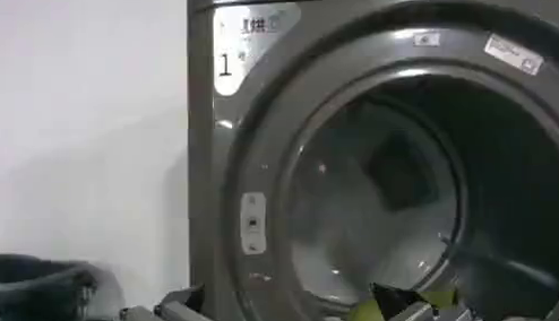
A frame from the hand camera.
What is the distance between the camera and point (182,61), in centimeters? 8.8
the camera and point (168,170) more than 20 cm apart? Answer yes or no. No.
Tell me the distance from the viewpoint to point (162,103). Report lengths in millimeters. 87
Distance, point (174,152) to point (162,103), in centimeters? 1.2
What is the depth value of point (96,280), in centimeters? 8.3
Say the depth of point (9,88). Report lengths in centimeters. 9.0
